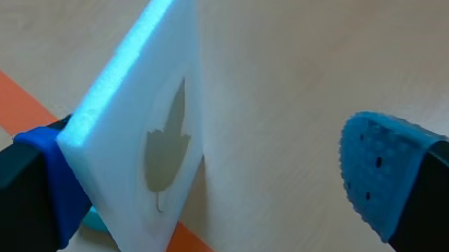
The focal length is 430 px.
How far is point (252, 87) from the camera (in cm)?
20.8
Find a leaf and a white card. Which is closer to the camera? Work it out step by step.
Leaf: pixel (167, 145), depth ~ 13.2 cm
White card: pixel (130, 142), depth ~ 10.3 cm
Depths: 10.3 < 13.2
Answer: white card
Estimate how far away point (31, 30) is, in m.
0.23
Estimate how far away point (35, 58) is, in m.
0.22
